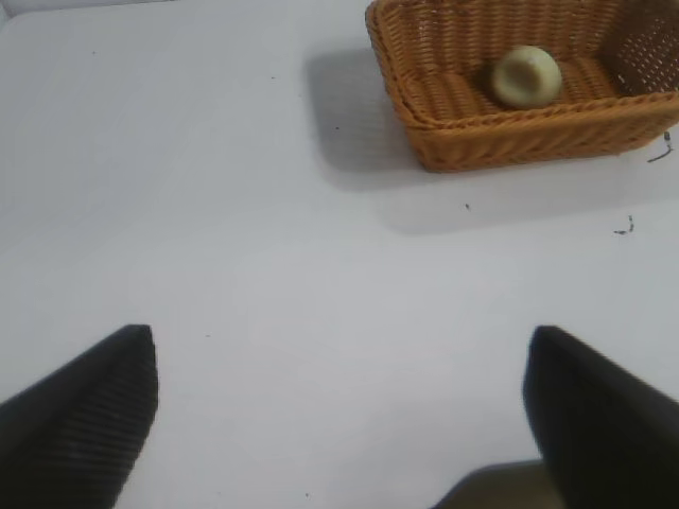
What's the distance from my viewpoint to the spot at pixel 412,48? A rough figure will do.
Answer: Approx. 0.51 m.
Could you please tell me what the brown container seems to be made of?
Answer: Woven wicker or a wicker-like material.
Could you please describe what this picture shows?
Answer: A brown woven basket holding a single pale, rounded object sits near the top right of a mostly bare white surface, with dark gripper fingers visible at the lower edges.
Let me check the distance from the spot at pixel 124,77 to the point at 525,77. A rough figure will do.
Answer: Approx. 0.38 m.
